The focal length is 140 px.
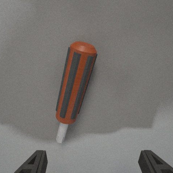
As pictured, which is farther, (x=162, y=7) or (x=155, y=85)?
(x=155, y=85)

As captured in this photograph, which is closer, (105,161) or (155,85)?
(155,85)

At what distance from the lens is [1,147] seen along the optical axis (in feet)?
0.581

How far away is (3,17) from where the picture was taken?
10.5 centimetres

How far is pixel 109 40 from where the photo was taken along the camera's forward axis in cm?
11.4

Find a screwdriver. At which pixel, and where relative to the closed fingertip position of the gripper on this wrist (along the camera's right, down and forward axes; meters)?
(74,84), offset (-0.015, -0.057, -0.003)

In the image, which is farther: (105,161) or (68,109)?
(105,161)

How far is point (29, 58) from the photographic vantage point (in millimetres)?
121

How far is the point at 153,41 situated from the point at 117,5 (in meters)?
0.041

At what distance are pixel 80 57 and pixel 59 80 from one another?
4.1cm

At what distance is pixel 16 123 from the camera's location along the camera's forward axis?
0.157 metres

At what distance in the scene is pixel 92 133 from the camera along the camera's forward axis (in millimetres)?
164

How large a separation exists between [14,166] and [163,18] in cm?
24.9

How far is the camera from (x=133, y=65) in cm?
12.4

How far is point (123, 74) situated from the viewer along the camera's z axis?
0.128 metres

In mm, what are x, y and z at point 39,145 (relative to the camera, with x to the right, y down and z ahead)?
(-60, 75, 174)

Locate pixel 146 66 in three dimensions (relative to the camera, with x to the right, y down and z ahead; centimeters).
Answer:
(5.2, -1.8, 12.5)

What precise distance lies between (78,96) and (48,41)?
0.051m
